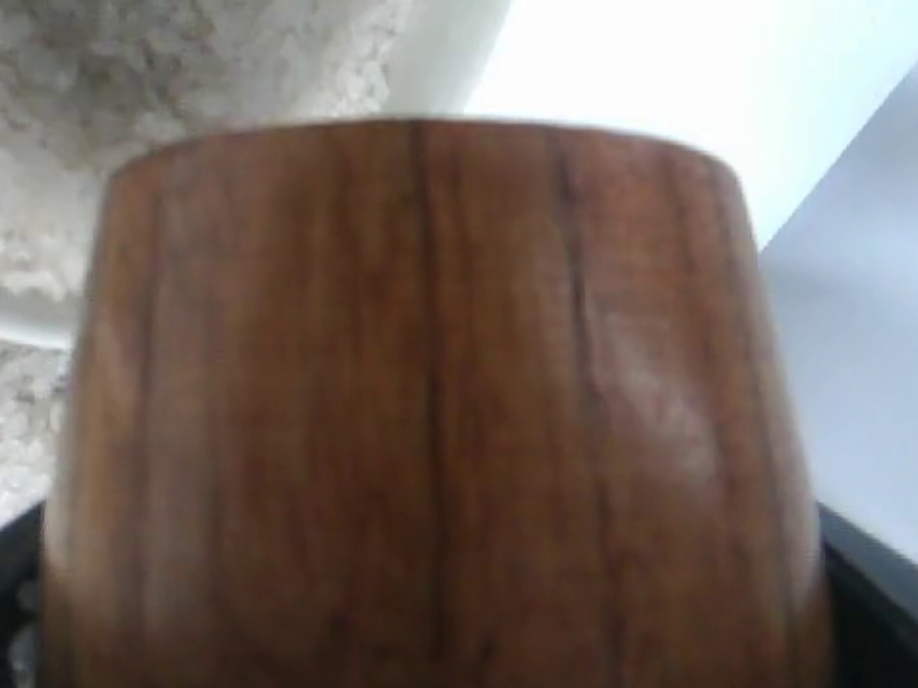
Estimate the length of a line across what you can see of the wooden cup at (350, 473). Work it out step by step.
Actual size: about 6.5 cm
Edge pixels: (58, 473), (804, 473)
Size in the image = 804 - 58 = 746 px
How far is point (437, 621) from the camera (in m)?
0.068
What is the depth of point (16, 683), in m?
0.088
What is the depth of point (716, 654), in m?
0.074
